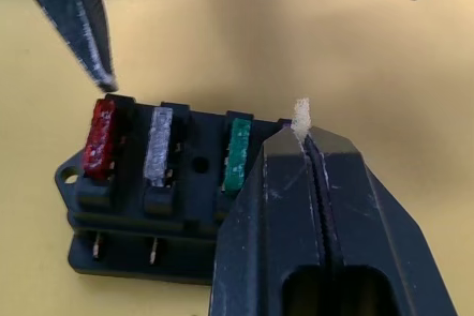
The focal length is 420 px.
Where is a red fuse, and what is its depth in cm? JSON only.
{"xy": [98, 154], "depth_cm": 10.8}
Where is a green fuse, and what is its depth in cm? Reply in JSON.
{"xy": [234, 179], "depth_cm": 11.3}
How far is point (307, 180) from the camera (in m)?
0.071
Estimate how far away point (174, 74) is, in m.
0.163
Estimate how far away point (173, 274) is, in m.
0.118
